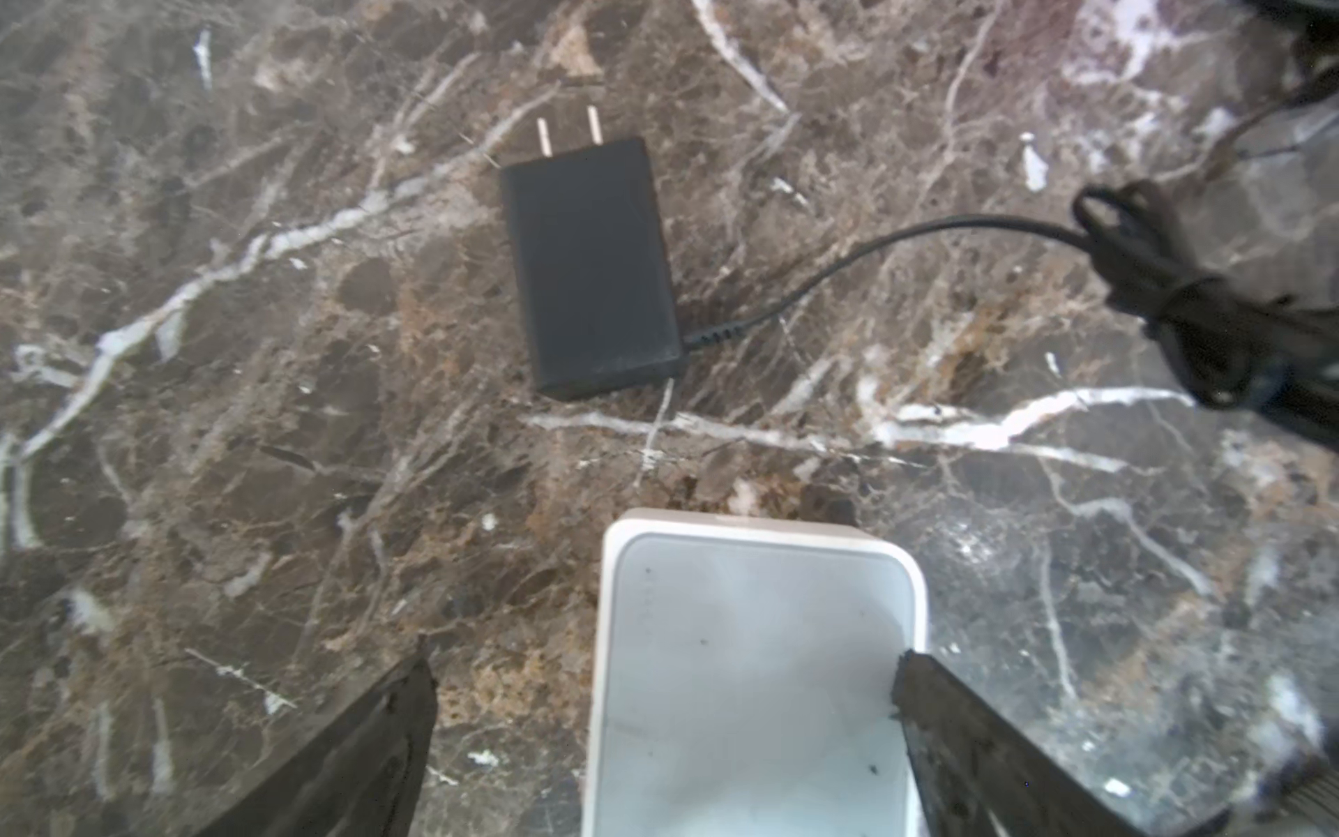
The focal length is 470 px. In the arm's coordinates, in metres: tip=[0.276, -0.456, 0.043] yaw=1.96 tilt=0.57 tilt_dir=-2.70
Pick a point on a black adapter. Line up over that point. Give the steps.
Black adapter: pixel (579, 199)
Where the gripper would land: (662, 640)
Error right in the picture ~ -0.018 m
Error up in the picture ~ 0.097 m
Picture right, in the arm's axes = (cos(yaw), sin(yaw)) = (cos(1.96), sin(1.96)) = (-0.379, 0.925)
Picture up, in the arm's axes = (-sin(yaw), cos(yaw)) = (-0.925, -0.379)
Move = error right * picture right + error up * picture up = -0.018 * (-0.379, 0.925) + 0.097 * (-0.925, -0.379) = (-0.083, -0.053) m
New position = tip + move = (0.276, -0.456) + (-0.083, -0.053) = (0.193, -0.509) m
Length of the move = sqrt((-0.083)**2 + (-0.053)**2) = 0.098 m
Lined up before moving (within 0.02 m)? 0.098 >= 0.02, so no
